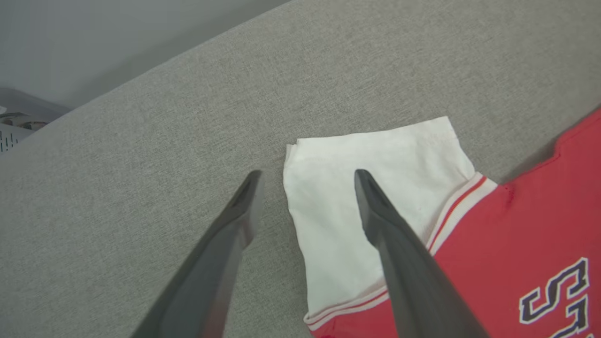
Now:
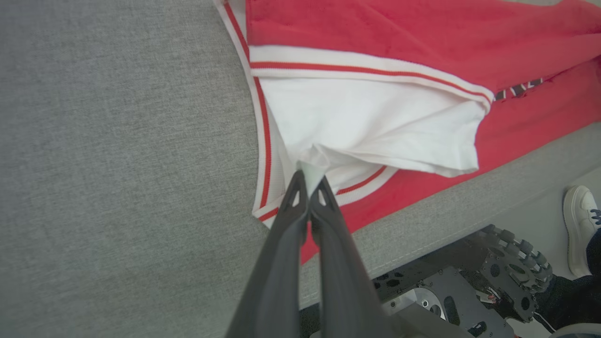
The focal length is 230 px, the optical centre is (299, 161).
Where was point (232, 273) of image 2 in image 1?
out of view
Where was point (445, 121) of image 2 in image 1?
out of view
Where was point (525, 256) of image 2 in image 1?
out of view
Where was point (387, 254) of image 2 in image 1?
out of view
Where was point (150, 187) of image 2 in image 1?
out of view
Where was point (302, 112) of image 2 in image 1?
out of view
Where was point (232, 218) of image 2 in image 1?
out of view
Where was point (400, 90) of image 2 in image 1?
out of view
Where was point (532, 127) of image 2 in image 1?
out of view
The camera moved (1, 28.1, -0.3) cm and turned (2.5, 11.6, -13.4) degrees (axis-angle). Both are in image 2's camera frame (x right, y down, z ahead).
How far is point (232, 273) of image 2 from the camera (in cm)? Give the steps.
Same point in image 1: out of view, so can't triangulate
Depth: about 14.6 cm
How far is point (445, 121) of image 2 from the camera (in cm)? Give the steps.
Same point in image 1: out of view, so can't triangulate
Depth: about 14.0 cm
